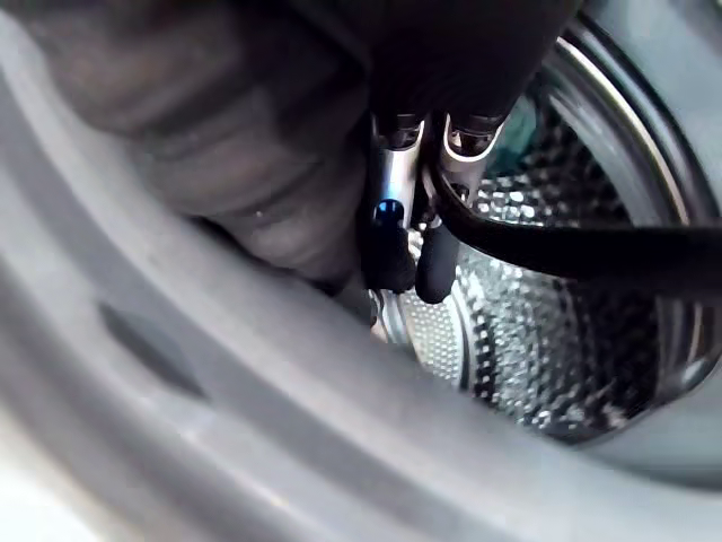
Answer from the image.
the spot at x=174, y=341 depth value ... 3.9 inches
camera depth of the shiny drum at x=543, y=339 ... 14.8 inches
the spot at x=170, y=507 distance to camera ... 4.3 inches
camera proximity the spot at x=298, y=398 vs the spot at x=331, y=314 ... the spot at x=331, y=314
